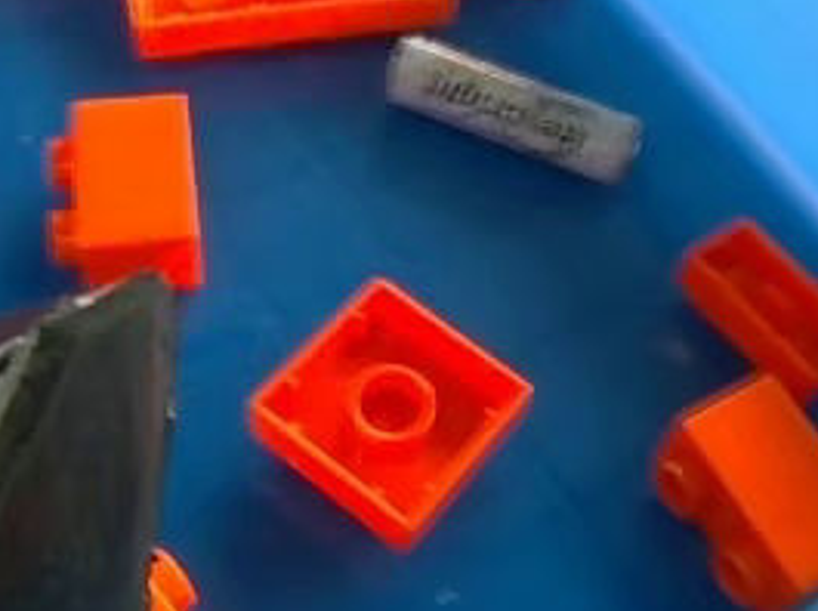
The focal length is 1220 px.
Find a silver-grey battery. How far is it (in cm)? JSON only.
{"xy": [446, 84], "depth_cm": 22.4}
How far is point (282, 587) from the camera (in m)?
0.173
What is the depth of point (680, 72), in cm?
24.8
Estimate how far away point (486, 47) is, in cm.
24.7
